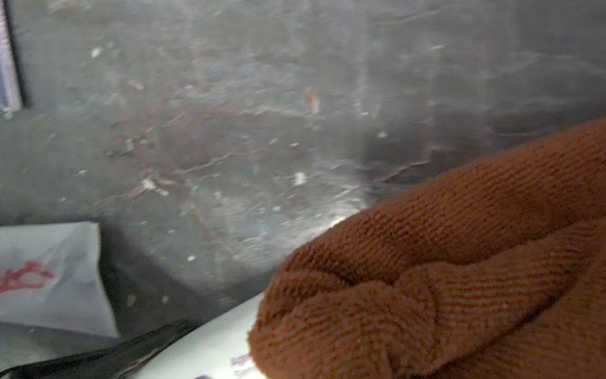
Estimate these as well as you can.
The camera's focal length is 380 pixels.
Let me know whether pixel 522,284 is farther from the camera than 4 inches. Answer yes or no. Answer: no
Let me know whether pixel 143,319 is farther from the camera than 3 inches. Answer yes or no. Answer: yes
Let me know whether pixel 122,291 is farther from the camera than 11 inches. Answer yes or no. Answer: no
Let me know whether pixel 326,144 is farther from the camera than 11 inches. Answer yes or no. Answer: no
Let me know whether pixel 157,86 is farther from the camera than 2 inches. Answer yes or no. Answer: yes
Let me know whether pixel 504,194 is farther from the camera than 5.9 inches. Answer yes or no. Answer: no
